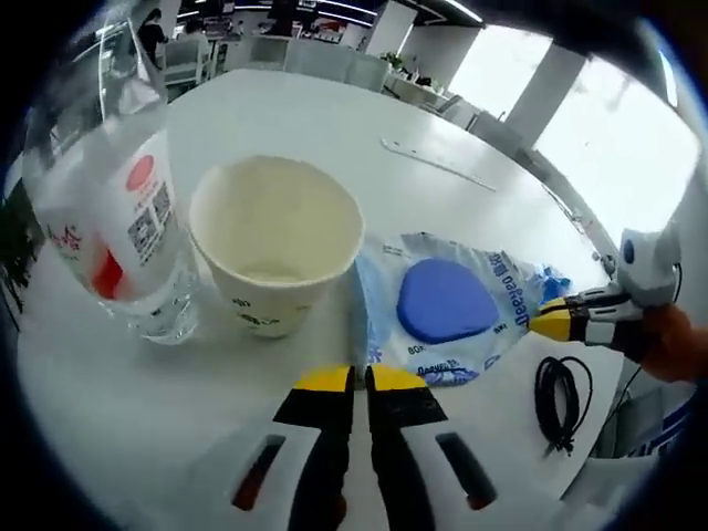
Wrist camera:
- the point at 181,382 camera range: 9.1 cm
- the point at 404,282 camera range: 17.9 cm
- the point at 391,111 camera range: 58.7 cm
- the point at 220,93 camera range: 35.0 cm
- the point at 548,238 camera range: 46.1 cm
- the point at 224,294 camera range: 8.6 cm
